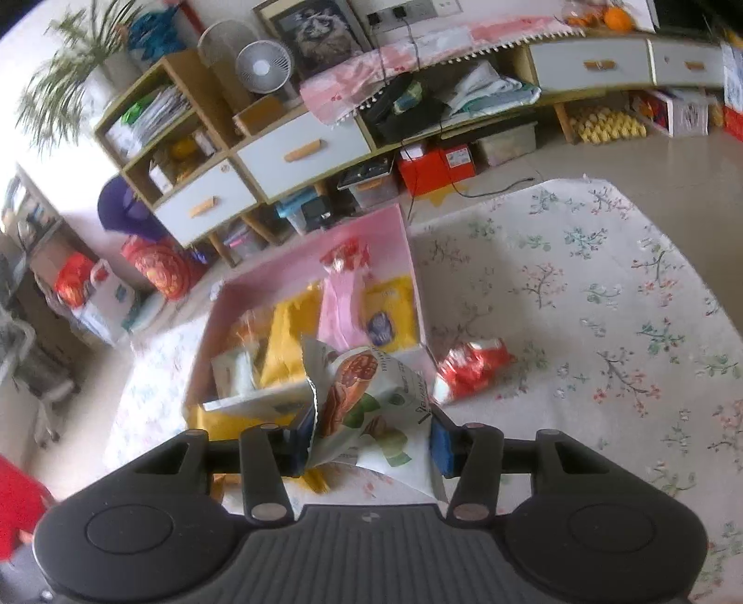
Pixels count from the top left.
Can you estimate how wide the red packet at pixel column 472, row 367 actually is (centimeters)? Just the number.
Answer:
4
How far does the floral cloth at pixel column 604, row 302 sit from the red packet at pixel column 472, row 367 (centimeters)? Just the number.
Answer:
13
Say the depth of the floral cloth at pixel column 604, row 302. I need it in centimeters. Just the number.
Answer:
24
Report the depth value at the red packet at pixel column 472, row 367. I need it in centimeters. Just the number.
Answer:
22
